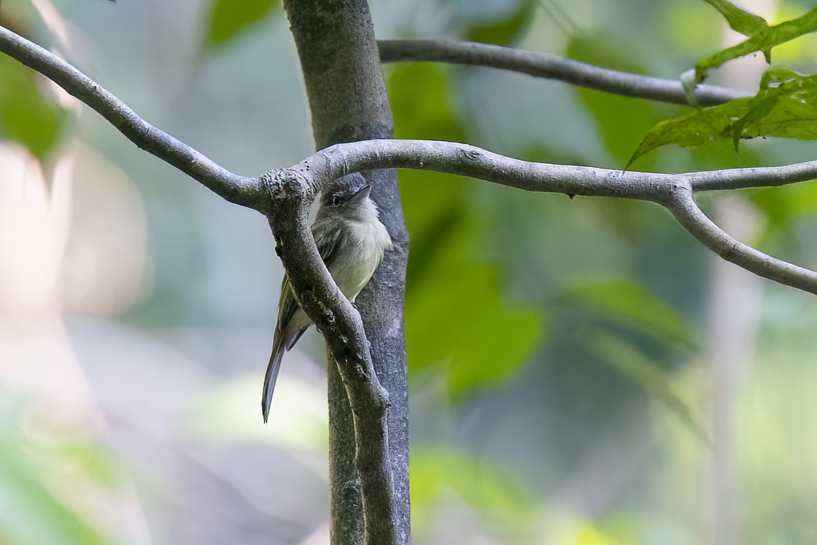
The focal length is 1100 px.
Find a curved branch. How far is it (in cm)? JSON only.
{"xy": [551, 69], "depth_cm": 58.8}
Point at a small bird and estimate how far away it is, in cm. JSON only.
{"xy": [344, 260], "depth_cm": 60.0}
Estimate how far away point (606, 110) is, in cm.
55.9
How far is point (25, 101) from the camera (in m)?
0.518
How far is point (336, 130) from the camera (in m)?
0.501
